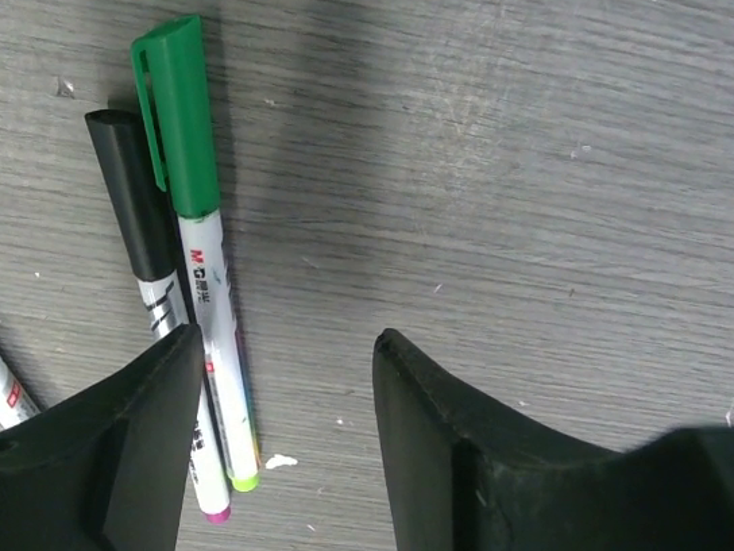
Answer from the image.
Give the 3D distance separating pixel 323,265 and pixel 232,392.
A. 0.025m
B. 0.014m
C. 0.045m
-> C. 0.045m
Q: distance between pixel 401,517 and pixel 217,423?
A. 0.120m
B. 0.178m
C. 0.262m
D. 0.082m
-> D. 0.082m
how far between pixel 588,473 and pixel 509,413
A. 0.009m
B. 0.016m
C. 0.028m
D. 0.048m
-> D. 0.048m
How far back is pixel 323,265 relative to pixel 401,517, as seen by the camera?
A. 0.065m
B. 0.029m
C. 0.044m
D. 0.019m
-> C. 0.044m
